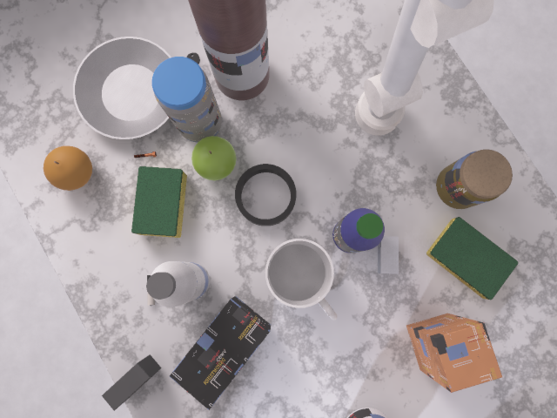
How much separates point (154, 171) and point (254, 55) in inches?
8.75

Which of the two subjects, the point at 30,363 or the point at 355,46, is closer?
the point at 355,46

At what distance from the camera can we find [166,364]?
655 mm

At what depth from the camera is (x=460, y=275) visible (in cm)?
64.6

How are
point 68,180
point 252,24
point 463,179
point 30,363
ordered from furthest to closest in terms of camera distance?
point 30,363 > point 68,180 > point 463,179 > point 252,24

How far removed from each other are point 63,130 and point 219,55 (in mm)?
306

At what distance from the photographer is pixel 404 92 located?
578 mm

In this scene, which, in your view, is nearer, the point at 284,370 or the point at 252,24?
the point at 252,24

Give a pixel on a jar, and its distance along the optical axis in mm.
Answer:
(474, 179), 587 mm

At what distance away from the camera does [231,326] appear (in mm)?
591

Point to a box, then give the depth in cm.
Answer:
(131, 381), 59.3 cm

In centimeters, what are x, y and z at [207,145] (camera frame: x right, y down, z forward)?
(-10.2, -9.0, 63.7)

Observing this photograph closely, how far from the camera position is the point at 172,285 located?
493 millimetres

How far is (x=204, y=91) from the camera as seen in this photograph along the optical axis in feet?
1.85

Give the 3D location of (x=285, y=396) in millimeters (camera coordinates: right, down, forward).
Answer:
(10, 273, 648)

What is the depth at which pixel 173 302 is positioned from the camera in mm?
531

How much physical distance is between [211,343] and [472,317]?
0.38 metres

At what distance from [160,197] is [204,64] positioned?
0.23 m

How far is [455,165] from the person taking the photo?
24.43 inches
